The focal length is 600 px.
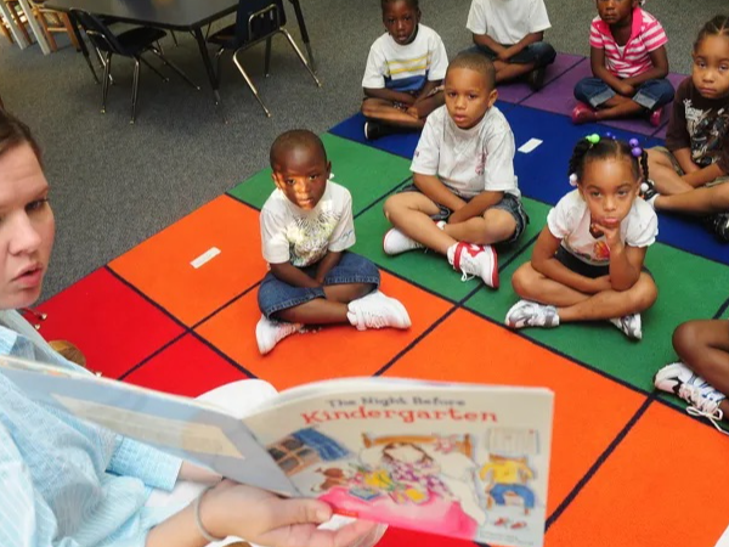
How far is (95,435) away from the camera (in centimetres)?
98

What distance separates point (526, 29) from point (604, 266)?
6.58 ft

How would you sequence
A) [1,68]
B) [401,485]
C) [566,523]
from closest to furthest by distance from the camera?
[401,485]
[566,523]
[1,68]

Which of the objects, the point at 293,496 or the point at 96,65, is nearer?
the point at 293,496

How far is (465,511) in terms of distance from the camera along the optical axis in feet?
2.50

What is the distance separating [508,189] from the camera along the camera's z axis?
225 cm

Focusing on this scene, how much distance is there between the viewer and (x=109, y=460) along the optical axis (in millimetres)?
1053

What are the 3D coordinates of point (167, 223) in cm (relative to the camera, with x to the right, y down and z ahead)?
(-95, -24, 287)

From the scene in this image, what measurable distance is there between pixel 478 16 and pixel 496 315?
2194mm

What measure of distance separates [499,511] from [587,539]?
0.84m

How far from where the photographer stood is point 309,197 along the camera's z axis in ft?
6.35

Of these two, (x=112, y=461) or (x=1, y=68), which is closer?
(x=112, y=461)

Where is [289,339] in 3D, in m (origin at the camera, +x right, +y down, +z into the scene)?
(-0.26, 0.23, 2.12)

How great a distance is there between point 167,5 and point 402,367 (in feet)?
9.52

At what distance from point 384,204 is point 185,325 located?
925 mm

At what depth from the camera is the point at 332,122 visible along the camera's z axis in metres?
3.49

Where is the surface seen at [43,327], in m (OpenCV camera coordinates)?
(-1.26, 0.21, 2.35)

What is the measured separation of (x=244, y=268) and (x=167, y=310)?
0.35 m

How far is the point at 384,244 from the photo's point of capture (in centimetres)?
240

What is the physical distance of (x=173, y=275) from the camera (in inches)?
98.6

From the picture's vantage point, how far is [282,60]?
4369 millimetres

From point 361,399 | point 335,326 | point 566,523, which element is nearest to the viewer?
point 361,399

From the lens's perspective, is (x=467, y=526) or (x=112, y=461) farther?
(x=112, y=461)
